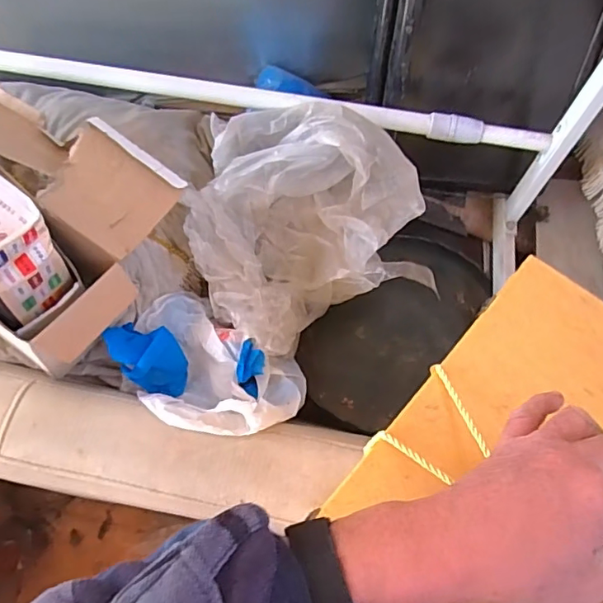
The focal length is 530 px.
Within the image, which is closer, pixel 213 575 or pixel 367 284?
pixel 213 575

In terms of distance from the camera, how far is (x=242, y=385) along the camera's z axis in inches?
28.70

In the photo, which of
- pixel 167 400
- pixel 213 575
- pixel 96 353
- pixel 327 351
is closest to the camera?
pixel 213 575

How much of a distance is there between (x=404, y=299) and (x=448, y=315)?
0.077 meters

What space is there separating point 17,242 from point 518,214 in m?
0.736

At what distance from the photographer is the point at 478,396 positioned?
0.461 meters

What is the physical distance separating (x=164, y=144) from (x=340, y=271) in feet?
1.164

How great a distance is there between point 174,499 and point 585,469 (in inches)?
19.57

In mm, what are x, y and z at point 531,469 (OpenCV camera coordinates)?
(124, 91, 282)

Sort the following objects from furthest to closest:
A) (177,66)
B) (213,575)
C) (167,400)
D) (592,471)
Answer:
(177,66), (167,400), (592,471), (213,575)

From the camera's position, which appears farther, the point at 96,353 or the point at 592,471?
the point at 96,353

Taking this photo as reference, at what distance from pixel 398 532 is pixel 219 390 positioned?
1.697ft

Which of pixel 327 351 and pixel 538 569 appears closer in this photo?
pixel 538 569

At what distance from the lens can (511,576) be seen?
250 mm

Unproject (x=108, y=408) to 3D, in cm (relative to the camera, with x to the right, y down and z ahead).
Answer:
(-25.0, 13.9, 67.2)

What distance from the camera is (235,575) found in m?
0.235

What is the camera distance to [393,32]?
78.8 cm

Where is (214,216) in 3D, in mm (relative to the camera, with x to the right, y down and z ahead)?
(-130, -126, 789)

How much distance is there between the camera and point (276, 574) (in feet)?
0.792

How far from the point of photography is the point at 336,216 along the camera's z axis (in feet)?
2.568

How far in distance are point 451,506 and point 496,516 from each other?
0.022 m

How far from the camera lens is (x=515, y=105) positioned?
86.6 centimetres

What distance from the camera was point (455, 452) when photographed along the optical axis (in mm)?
446
